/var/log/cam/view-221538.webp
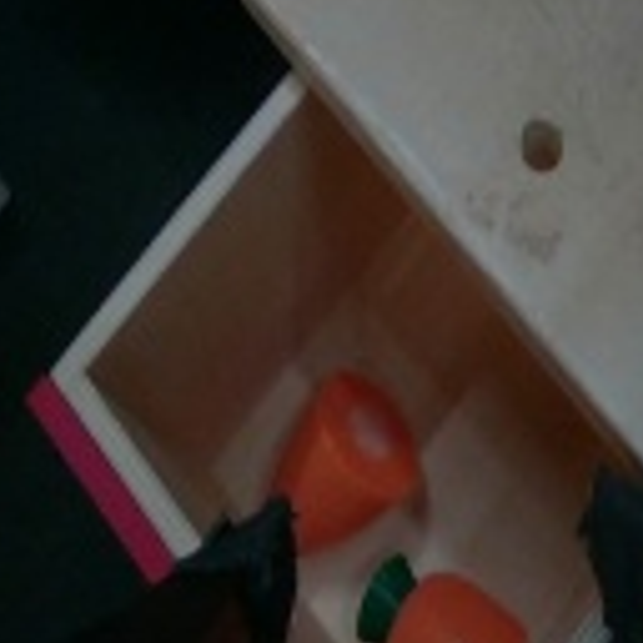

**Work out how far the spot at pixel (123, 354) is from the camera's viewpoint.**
0.174 metres.

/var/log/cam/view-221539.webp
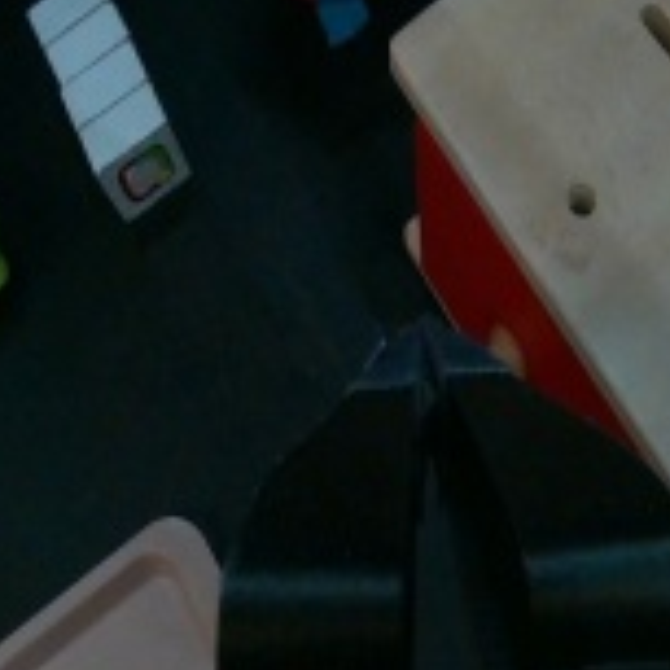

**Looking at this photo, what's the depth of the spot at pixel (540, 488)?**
0.083 metres.

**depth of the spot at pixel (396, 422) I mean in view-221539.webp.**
0.102 metres.

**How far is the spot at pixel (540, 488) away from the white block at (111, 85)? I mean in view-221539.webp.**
0.274 metres.

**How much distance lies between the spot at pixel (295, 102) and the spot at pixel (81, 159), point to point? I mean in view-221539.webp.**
0.107 metres.

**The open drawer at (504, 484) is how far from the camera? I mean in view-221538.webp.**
0.224 metres.

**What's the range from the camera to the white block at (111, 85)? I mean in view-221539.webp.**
0.308 metres.

